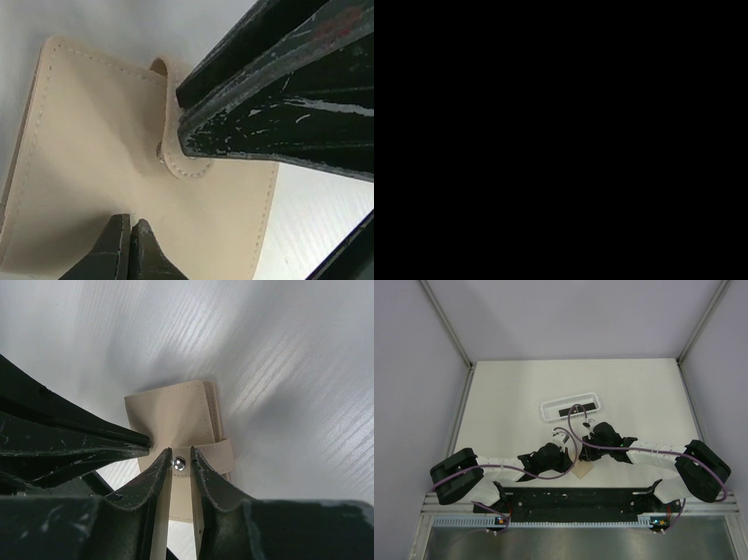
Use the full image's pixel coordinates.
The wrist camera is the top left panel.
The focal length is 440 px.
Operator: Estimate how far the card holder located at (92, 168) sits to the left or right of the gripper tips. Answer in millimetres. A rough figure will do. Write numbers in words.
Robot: twelve millimetres to the left
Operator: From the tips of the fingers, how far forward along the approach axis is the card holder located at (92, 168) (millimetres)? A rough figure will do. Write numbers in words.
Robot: twelve millimetres
